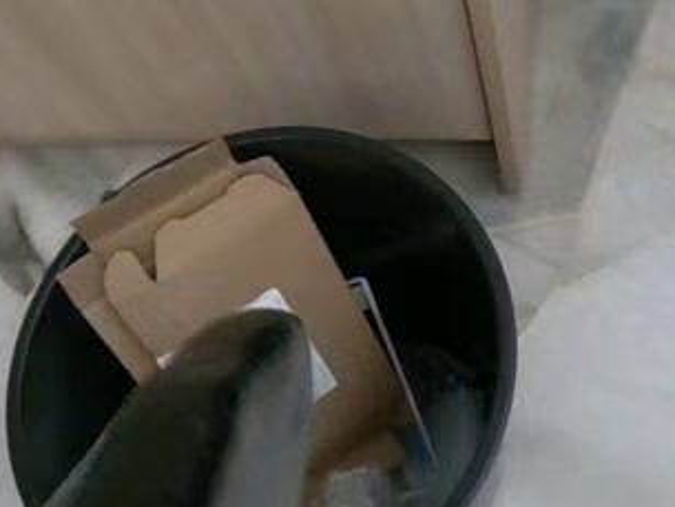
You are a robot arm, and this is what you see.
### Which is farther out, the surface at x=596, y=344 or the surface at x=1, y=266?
the surface at x=1, y=266

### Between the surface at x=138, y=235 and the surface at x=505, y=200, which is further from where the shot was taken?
the surface at x=505, y=200

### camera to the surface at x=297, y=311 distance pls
626 millimetres

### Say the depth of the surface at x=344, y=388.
670 millimetres

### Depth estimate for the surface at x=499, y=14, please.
647 millimetres

